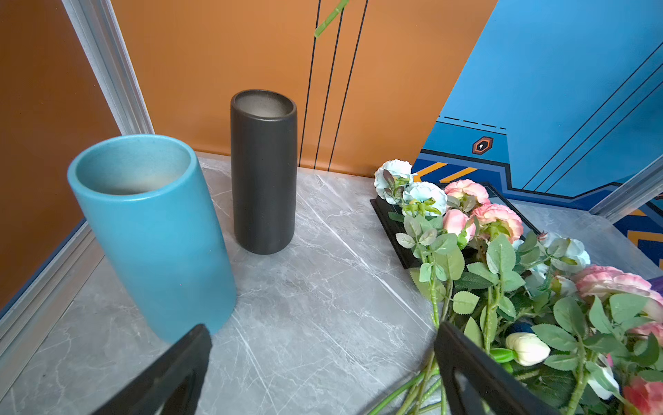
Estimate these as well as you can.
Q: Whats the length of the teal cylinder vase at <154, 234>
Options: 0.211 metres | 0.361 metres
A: 0.211 metres
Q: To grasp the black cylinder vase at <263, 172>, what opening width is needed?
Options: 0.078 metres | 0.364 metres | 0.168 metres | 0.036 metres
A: 0.078 metres
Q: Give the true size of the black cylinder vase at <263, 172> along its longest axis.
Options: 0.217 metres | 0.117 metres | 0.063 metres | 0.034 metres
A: 0.217 metres
